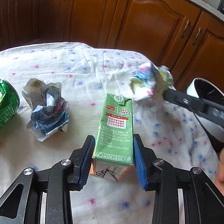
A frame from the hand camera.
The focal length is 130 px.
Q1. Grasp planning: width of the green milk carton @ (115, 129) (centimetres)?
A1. About 3.0 cm.

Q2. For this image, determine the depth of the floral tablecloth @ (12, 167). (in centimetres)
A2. About 10.7 cm.

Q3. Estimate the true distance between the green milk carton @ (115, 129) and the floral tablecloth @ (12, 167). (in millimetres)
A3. About 130 mm.

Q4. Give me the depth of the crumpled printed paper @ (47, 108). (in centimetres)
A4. About 13.1 cm.

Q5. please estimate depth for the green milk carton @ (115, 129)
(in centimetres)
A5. About 11.6 cm.

